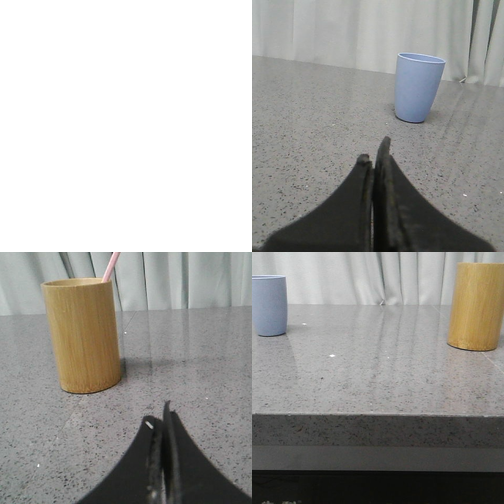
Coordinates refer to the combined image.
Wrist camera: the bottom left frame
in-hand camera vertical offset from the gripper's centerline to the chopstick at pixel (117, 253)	Up by 67 mm.
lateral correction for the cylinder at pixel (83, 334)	Left.
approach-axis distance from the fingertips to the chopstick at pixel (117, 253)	251 mm.
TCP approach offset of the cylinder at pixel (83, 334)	217 mm.
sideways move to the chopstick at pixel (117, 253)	Left by 48 mm.
